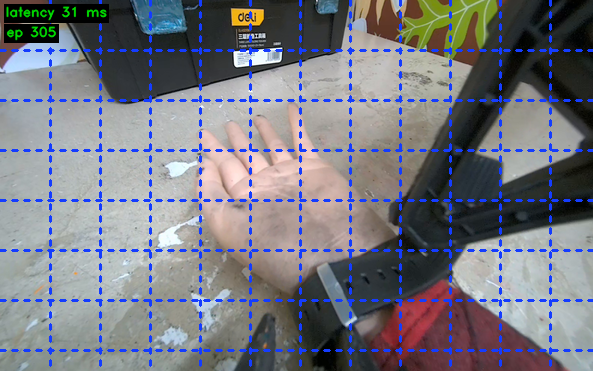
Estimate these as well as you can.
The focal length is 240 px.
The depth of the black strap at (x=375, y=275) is 9.1 cm.
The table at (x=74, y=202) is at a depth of 19.4 cm.
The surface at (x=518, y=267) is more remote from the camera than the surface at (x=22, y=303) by 2.2 cm.
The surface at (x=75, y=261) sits 16.0 cm from the camera.
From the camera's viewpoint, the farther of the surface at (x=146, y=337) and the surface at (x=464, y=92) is the surface at (x=146, y=337).
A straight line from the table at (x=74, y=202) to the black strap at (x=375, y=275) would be 22.5 cm long.
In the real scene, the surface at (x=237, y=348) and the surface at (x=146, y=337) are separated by 4.8 cm, point to point.
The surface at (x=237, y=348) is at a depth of 12.7 cm.
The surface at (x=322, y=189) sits 13.7 cm from the camera.
